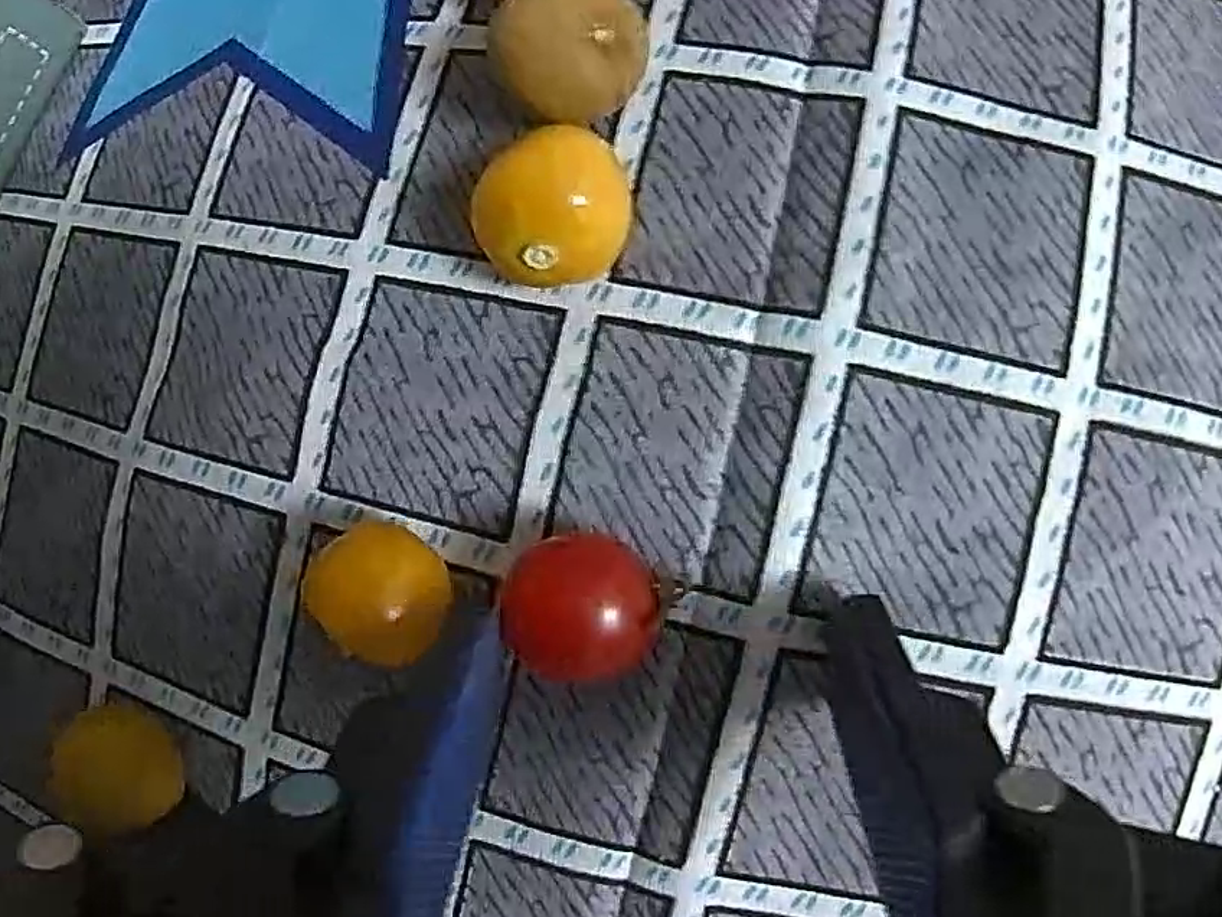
**Question:** Which direction must the yellow tomato at (378, 594) be moved, horizontally, to be centred in the photograph?
**Answer:** right

**Question:** In the picture, would the red tomato at (581, 606) be moved right or left to get to the yellow tomato at (378, 594)?
**Answer:** left

**Question:** Does the width of the red tomato at (581, 606) exceed 1 cm? True or false?
**Answer:** True

